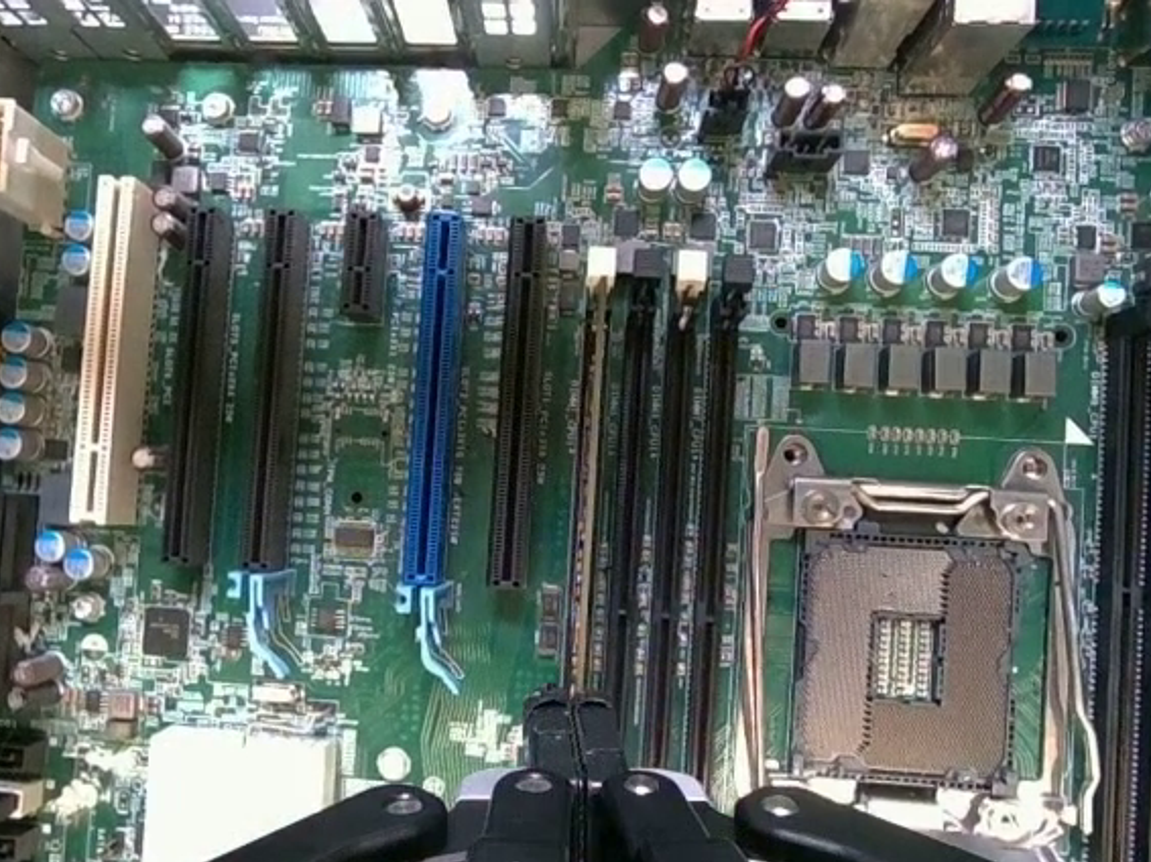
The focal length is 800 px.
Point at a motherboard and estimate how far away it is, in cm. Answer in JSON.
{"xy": [657, 377], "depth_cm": 19.6}
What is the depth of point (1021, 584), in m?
0.187
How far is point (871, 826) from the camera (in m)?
0.098
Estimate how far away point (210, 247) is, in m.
0.196
